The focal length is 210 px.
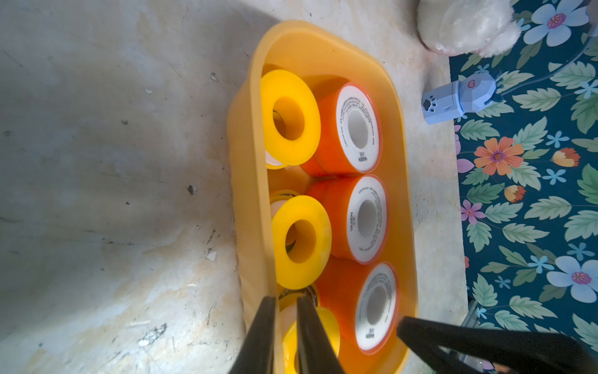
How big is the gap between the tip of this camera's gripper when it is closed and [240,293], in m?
0.080

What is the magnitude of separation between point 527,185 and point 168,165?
2.294 feet

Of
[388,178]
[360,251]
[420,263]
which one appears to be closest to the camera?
[360,251]

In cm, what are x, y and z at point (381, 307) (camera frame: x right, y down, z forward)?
(7.6, 9.4, 17.4)

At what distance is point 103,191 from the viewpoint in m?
0.115

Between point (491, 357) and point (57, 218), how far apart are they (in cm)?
23.6

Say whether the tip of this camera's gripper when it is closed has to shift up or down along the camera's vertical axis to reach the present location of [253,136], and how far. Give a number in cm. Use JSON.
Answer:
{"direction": "up", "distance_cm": 7.4}

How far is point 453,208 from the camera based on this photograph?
1.601 ft

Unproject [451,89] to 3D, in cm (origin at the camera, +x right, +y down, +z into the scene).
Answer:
(28.3, -16.2, 36.8)

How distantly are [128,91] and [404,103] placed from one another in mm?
374

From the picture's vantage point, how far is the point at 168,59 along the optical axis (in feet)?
0.453

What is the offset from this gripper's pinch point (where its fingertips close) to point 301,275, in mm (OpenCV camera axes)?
(7, 4, 43)

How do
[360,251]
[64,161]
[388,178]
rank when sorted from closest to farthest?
[64,161] < [360,251] < [388,178]

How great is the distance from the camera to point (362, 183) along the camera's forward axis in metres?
0.171

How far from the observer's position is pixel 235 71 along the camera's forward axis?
0.547 feet

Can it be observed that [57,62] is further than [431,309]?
No

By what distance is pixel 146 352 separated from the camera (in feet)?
0.406

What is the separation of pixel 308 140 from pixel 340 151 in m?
0.030

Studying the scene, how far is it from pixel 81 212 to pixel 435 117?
1.626 feet

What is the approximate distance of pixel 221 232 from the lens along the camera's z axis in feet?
0.505

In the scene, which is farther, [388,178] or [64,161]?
[388,178]

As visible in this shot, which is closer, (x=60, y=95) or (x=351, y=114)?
(x=60, y=95)

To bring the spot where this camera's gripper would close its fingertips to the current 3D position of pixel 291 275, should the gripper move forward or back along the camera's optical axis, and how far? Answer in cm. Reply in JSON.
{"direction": "forward", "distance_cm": 3.8}

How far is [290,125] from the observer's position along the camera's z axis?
153mm

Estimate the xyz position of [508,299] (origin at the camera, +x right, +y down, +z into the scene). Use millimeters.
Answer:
(539, 258, 516)

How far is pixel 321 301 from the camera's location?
0.170 m

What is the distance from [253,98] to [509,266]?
2.352ft
